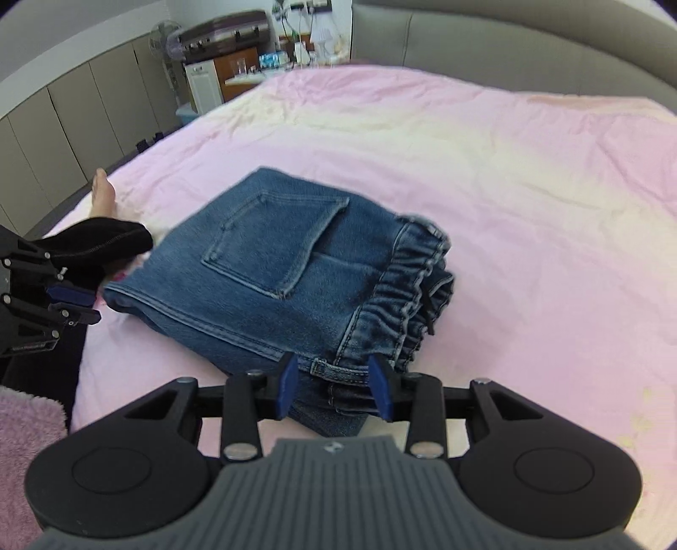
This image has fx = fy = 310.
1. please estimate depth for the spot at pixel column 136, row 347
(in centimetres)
31.6 cm.
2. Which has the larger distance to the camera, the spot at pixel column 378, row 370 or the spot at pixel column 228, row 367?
The spot at pixel column 228, row 367, I'd say.
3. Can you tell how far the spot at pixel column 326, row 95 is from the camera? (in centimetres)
Roughly 74.7 cm from the viewpoint.
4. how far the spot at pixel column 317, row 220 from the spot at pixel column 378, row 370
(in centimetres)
roughly 23.9 cm
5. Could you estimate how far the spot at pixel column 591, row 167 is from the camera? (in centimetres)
Roughly 46.1 cm.
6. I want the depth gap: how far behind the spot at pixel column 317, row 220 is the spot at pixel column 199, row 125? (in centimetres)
Just about 39.0 cm.
